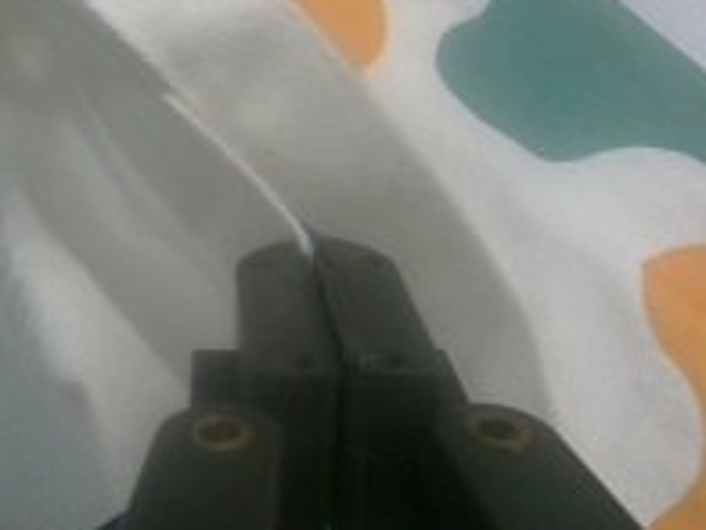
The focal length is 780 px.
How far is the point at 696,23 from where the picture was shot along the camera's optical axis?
394 mm

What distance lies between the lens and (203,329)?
5.56 inches

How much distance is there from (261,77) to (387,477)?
3.06 inches

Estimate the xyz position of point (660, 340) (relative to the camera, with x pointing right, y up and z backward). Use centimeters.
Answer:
(9.6, -2.4, -26.4)

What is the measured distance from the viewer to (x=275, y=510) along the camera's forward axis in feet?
0.21

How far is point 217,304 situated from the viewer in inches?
5.41

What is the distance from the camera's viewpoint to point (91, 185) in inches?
5.83

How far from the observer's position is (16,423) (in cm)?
16.0

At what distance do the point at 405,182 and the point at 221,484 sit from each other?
0.09 metres

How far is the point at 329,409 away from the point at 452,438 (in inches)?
0.54

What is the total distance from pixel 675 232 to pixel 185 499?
26.2cm

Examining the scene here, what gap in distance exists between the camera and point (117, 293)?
15.2cm

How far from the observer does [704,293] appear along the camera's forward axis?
0.921ft

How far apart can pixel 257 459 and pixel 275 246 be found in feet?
0.17

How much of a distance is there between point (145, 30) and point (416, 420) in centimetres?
7.5

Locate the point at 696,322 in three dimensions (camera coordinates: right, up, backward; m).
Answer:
(0.110, -0.019, -0.272)

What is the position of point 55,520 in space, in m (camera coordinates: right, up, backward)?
(-0.061, -0.053, -0.154)

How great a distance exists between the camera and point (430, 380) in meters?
0.08
